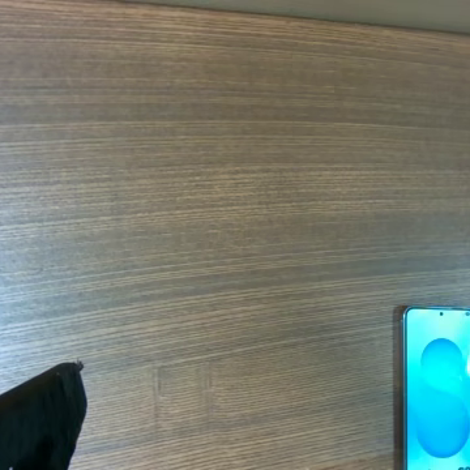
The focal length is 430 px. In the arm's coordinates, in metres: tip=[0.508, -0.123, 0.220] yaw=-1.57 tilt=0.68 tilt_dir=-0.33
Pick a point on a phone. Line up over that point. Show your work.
Phone: at (441, 404)
Spot straight below the gripper: (211, 336)
Offset right in the picture ~ 0.189 m
Offset up in the picture ~ -0.056 m
Picture right, in the arm's axes = (cos(yaw), sin(yaw)) = (cos(-1.57), sin(-1.57)) = (0.001, -1.000)
Picture up, in the arm's axes = (-sin(yaw), cos(yaw)) = (1.000, 0.001)
Move = offset right * picture right + offset up * picture up = 0.189 * (0.001, -1.000) + (-0.056) * (1.000, 0.001) = (-0.056, -0.189) m
Goal = tip + move = (0.508, -0.123) + (-0.056, -0.189) = (0.452, -0.312) m
Length of the move = sqrt((-0.056)**2 + (-0.189)**2) = 0.197 m
Already lined up (within 0.02 m)? 0.197 >= 0.02, so no
